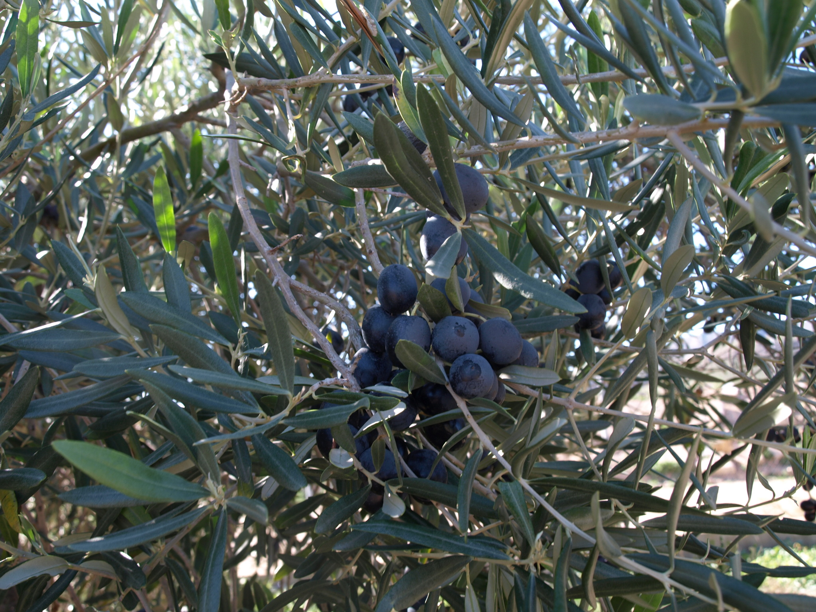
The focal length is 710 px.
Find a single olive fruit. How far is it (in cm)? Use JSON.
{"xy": [467, 189], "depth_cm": 29.2}
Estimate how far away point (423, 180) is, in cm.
27.5
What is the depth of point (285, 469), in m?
0.267
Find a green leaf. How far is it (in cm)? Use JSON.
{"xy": [436, 538], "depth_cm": 27.1}
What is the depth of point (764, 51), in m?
0.192
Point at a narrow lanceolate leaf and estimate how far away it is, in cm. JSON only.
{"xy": [128, 472], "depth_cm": 22.6}
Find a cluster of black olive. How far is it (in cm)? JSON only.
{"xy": [593, 295], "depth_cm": 40.4}
